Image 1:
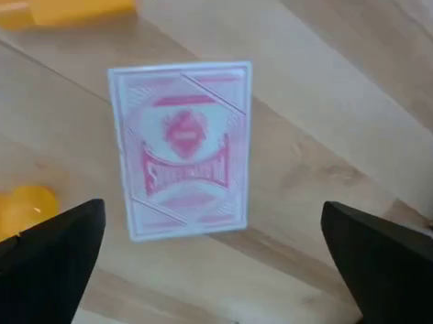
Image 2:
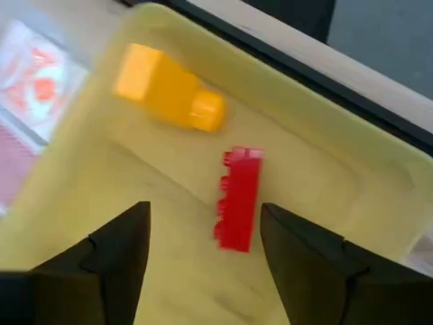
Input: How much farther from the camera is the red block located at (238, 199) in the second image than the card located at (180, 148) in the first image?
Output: 3.0 cm
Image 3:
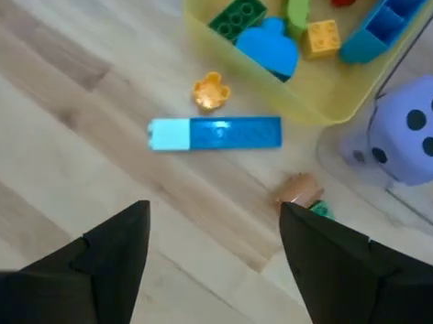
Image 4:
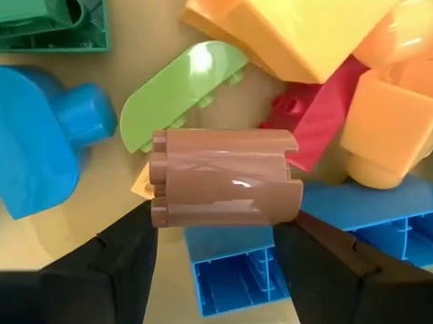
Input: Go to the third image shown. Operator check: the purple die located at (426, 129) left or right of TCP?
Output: right
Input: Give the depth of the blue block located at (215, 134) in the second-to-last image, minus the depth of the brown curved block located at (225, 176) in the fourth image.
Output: 22.6 cm
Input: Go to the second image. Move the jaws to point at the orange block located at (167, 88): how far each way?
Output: left: 1.7 cm, then up: 3.6 cm
